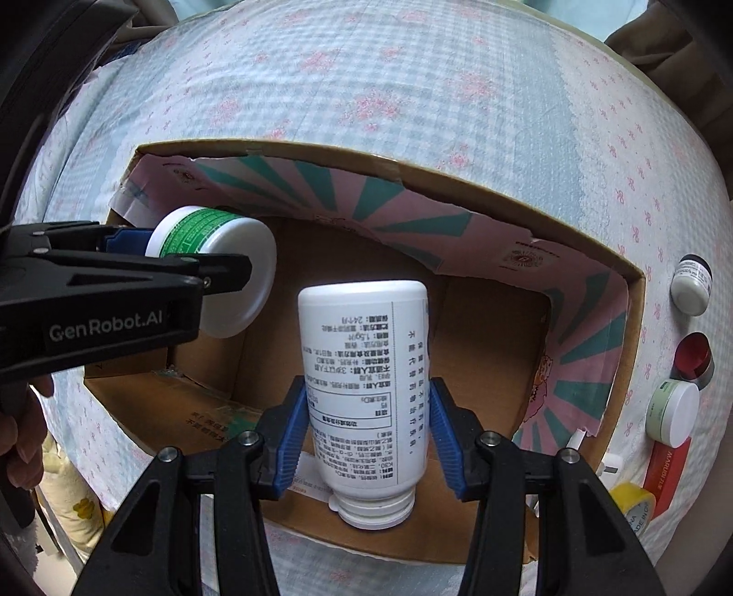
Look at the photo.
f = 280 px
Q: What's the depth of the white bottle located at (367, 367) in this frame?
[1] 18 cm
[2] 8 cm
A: 2
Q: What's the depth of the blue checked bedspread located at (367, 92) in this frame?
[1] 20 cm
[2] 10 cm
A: 1
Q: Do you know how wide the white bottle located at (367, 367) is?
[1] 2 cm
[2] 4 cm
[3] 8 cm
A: 2
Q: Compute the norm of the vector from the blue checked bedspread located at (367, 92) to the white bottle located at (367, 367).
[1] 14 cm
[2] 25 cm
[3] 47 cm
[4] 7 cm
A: 2
